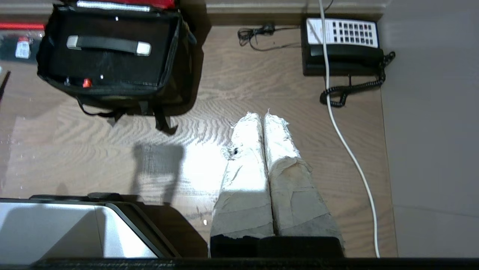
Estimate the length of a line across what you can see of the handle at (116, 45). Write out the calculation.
Real size ≈ 20.1 cm
Edge pixels: (67, 41), (150, 49)
Apparent size = √((150 - 67)² + (49 - 41)²) = 83 px
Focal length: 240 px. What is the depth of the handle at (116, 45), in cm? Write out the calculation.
Distance from the camera = focal length × real size / apparent size = 240 × 20.1 / 83 = 58.1 cm
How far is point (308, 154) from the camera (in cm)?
66.3
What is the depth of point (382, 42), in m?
0.680
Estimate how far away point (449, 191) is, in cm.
45.7
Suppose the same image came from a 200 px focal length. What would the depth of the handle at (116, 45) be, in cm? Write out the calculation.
Distance from the camera = focal length × real size / apparent size = 200 × 20.1 / 83 = 48.4 cm
